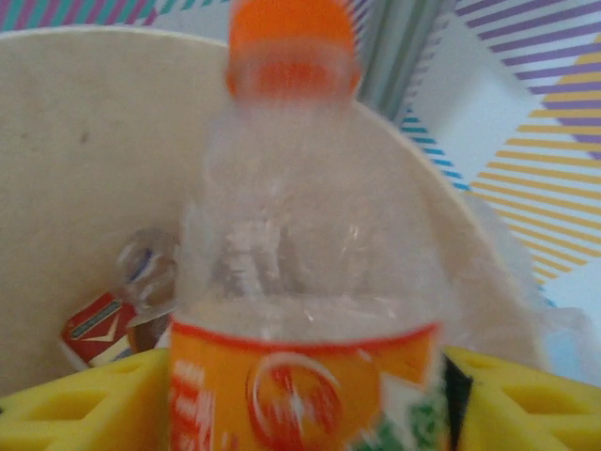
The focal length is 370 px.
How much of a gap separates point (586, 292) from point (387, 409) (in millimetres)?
224

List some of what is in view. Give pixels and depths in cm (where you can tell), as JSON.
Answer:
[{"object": "red-labelled bottle", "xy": [99, 329], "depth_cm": 25.5}, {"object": "orange-capped bottle", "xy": [300, 263]}, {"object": "bin", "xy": [84, 141], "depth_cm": 18.0}]

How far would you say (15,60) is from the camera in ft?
0.46

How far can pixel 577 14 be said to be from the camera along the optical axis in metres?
0.18

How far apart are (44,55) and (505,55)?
0.24m

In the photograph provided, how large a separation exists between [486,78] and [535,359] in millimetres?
204

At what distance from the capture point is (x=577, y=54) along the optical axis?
0.604ft

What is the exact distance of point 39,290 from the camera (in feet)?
0.78

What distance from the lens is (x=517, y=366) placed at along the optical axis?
0.248 ft

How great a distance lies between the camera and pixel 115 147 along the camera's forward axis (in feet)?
0.62

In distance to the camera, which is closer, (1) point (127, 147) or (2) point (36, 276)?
(1) point (127, 147)

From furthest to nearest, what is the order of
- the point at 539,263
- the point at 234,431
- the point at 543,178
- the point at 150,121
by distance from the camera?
the point at 539,263 → the point at 543,178 → the point at 150,121 → the point at 234,431

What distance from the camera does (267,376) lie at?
6.2 cm

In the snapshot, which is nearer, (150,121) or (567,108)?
(150,121)

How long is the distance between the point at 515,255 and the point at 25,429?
120mm

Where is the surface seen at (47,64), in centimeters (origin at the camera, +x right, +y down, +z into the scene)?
(-9.8, -6.4, 14.4)

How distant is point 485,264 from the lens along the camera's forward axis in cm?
10.9

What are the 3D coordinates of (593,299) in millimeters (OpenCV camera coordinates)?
(177, 43, 218)
